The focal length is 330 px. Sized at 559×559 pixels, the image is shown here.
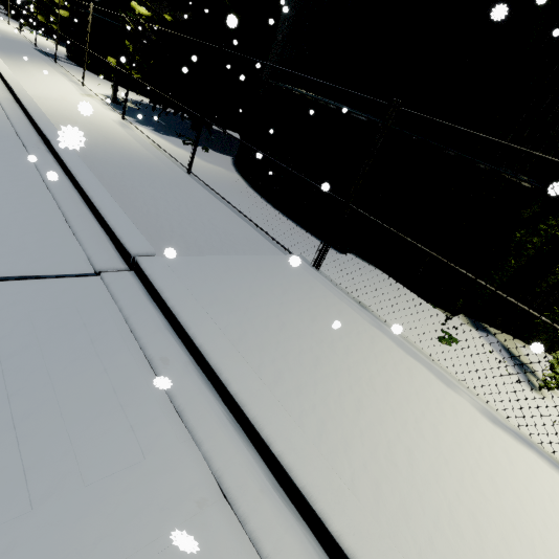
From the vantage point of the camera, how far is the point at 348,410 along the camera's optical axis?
11.1ft

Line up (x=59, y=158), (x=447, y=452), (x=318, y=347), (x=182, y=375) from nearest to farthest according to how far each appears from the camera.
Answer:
(x=182, y=375) < (x=447, y=452) < (x=318, y=347) < (x=59, y=158)

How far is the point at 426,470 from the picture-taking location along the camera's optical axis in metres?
3.13

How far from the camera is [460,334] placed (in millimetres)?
6245

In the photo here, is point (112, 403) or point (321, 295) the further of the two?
point (321, 295)

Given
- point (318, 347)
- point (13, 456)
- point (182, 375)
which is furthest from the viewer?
point (318, 347)

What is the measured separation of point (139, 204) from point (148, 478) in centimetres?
561

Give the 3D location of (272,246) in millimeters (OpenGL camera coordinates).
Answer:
(-148, 680, -6869)

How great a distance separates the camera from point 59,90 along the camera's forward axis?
13.1 metres

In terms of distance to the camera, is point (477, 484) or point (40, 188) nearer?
point (477, 484)

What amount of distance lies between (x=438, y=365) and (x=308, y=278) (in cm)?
236

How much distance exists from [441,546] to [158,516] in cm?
207

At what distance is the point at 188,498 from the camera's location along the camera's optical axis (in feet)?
7.87

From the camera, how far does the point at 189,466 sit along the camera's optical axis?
2.57 meters

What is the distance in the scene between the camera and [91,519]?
207cm

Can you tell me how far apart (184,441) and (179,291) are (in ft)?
5.68

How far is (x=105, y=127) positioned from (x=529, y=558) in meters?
12.5

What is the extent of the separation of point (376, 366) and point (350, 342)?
0.45 meters

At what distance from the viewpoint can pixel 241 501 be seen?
243 centimetres

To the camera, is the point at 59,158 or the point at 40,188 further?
the point at 59,158

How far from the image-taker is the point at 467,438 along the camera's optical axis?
12.3 ft

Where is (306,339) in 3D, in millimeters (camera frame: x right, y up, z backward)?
(326, -746, -4178)

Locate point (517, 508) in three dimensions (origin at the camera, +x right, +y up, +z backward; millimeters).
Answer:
(2191, -2107, -3154)
